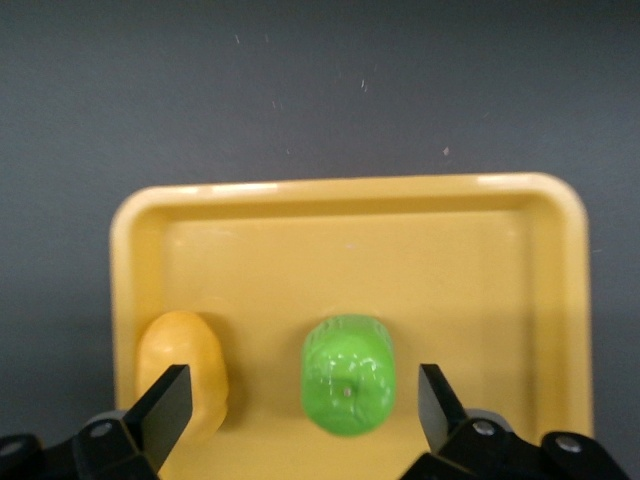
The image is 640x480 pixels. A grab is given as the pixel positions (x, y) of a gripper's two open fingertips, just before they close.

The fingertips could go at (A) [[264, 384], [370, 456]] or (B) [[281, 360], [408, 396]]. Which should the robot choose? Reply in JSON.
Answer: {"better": "B", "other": "slips"}

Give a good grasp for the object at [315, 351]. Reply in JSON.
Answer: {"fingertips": [[286, 368], [407, 376]]}

